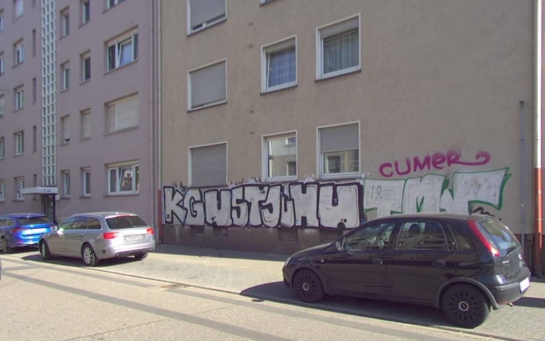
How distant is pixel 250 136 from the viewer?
14.4 metres

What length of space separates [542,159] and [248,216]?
8.30m

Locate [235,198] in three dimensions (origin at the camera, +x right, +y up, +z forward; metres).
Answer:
(-1.23, -0.91, 14.68)

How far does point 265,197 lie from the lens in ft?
45.3

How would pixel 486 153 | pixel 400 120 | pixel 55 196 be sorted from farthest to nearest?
pixel 55 196 > pixel 400 120 > pixel 486 153

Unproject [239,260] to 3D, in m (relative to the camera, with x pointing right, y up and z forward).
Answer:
(-0.95, -2.53, 12.67)

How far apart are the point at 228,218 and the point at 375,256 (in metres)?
8.90

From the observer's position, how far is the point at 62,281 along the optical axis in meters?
9.86

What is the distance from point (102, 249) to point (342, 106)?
7497 mm

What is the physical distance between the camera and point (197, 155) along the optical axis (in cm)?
1621

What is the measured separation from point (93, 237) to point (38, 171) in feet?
51.8

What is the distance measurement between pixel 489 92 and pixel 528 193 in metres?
2.24

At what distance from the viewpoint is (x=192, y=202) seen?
52.9 ft

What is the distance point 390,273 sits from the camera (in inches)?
243

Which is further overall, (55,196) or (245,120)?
(55,196)

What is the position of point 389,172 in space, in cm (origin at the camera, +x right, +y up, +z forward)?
(290, -7, 1115)

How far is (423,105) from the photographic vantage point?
10684mm

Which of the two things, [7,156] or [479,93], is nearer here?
[479,93]

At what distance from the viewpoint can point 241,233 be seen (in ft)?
47.5

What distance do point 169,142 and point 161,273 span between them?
753 centimetres

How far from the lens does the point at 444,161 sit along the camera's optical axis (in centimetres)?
1024

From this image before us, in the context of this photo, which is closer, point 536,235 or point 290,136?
point 536,235

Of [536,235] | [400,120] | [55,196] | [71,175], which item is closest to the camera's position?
[536,235]
